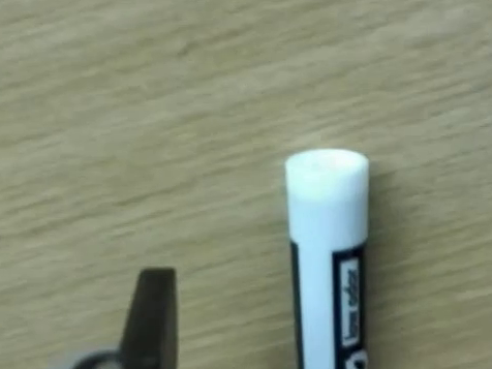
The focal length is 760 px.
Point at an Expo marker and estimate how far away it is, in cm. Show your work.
Location: (328, 304)
Edge pixels: (296, 310), (363, 310)
Size in the image = 363 - 296 = 67 px
Actual size: about 1.5 cm
Distance = focal length * actual size / size in the image = 760 * 1.5 / 67 = 17.0 cm
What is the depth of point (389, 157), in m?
0.180
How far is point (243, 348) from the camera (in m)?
0.196
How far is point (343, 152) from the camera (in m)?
0.174
